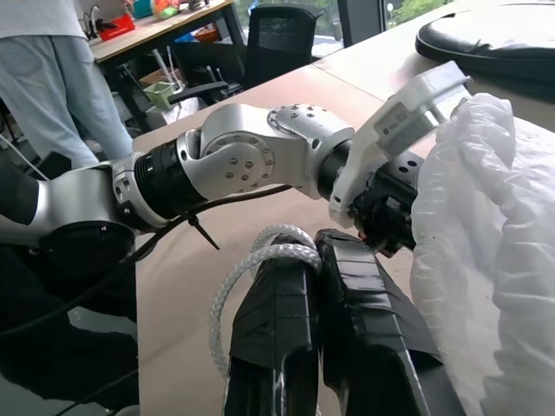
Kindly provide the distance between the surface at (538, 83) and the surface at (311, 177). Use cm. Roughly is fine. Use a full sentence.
The 3D distance between the surface at (538, 83) and the surface at (311, 177) comes to 37 centimeters.
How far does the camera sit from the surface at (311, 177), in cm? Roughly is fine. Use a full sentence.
The estimated depth of the surface at (311, 177) from the camera is 24 centimeters.
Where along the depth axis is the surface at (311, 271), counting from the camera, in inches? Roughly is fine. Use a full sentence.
Seen from the camera, the surface at (311, 271) lies at a depth of 3 inches.
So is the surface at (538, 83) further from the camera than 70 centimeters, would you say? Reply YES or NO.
NO
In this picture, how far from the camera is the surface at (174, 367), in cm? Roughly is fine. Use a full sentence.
From the lens, the surface at (174, 367) is about 26 centimeters away.
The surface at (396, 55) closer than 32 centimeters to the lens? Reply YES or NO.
NO
